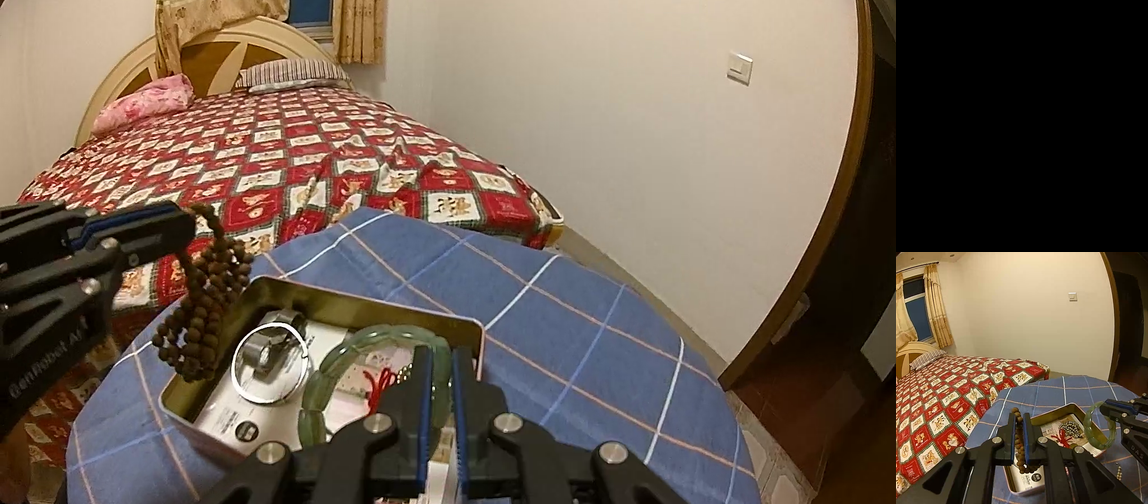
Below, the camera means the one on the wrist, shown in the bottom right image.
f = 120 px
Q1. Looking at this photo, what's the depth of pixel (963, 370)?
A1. around 29.8in

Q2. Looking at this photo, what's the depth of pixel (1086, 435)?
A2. around 5.1in

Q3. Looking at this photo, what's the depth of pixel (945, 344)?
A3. around 68.6in

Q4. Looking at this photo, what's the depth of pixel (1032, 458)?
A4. around 2.4in

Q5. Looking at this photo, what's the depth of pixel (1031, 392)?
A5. around 15.4in

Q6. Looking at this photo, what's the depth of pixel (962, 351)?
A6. around 85.5in

